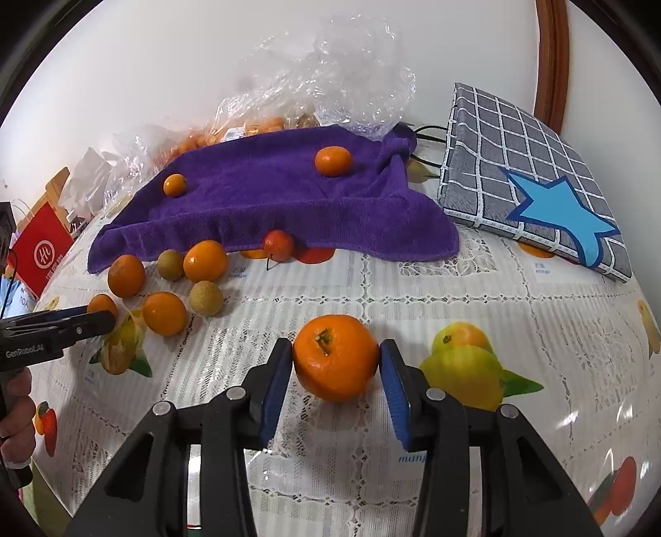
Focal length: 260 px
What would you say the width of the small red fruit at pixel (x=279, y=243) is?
I'd say 2.4 centimeters.
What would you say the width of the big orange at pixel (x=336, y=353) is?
I'd say 3.6 centimeters.
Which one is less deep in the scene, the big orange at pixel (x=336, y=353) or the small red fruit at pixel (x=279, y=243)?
The big orange.
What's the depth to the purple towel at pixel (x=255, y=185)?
The purple towel at pixel (x=255, y=185) sits about 27.1 centimeters away.
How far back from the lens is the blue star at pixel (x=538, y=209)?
Depth: 17.9 centimeters.
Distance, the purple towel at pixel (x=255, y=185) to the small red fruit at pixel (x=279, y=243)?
approx 13.2 centimeters
